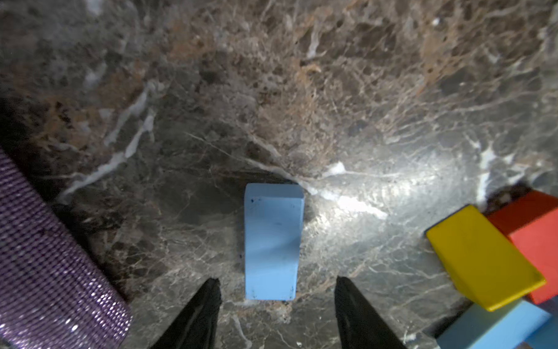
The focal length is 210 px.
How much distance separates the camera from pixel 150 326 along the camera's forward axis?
140 millimetres

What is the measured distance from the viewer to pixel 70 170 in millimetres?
101

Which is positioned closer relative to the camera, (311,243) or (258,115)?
(258,115)

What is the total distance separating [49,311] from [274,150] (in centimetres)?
12.1

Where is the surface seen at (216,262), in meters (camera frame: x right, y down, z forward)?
(-0.037, 0.049, 0.125)

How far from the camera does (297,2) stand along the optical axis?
0.08 metres

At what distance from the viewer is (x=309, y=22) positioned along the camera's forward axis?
3.35 inches

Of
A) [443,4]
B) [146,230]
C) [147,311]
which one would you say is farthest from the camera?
[147,311]

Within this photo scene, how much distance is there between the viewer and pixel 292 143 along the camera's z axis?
4.03 inches

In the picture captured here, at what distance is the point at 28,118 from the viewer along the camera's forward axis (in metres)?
0.09

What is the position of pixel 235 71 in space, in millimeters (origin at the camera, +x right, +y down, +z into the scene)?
(-19, -43, 90)

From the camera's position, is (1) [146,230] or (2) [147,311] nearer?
(1) [146,230]

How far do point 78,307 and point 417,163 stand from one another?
0.18 m

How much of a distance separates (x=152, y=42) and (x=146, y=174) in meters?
0.06

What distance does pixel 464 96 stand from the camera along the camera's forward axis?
9.9cm

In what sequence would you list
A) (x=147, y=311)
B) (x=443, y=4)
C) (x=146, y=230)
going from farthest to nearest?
1. (x=147, y=311)
2. (x=146, y=230)
3. (x=443, y=4)

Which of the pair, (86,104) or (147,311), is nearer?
(86,104)

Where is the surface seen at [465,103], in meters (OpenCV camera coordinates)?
(0.089, -0.032, 0.100)

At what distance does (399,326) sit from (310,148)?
14.0cm

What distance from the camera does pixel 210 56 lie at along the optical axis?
0.09 meters

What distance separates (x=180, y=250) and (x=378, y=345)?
0.10 metres

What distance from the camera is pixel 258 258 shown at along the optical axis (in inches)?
4.23

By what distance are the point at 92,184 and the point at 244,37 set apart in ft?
0.34
